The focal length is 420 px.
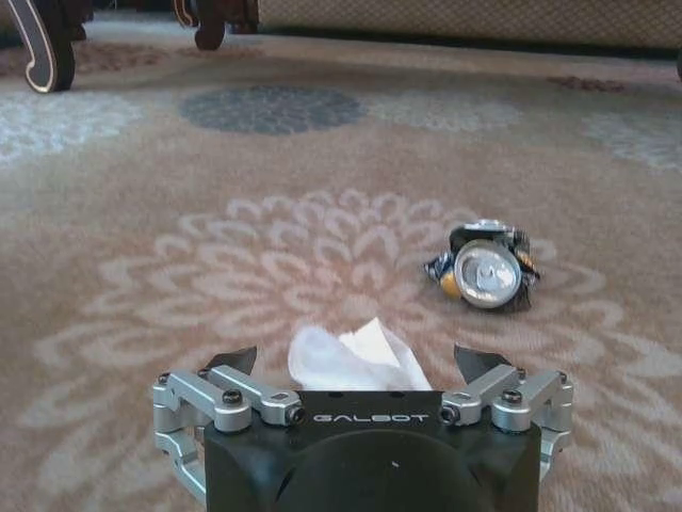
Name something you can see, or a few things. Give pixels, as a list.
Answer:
- crumpled white paper wad (357, 357)

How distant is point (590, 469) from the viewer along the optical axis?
0.737ft

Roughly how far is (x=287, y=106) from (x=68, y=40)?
18.64 inches

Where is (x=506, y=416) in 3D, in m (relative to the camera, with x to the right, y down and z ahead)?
(0.049, 0.045, 0.119)

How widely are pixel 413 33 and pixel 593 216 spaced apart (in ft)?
4.816

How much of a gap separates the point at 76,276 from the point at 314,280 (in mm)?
203

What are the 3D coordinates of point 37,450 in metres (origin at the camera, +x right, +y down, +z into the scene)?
(-0.162, 0.104, 0.224)

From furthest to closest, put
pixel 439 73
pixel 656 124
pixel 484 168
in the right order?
pixel 439 73
pixel 656 124
pixel 484 168

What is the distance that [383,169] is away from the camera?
572 mm

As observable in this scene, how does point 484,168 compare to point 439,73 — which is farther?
point 439,73

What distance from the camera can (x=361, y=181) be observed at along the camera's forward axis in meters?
0.535

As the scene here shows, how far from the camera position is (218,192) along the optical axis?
498mm

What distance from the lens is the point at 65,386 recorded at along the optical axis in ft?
0.850

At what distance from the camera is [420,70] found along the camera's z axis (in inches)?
47.74

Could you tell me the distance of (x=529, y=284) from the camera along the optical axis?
0.337 metres

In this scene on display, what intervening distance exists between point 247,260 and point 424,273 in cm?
16.0

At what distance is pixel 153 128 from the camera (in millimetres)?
692

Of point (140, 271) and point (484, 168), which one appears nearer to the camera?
point (140, 271)
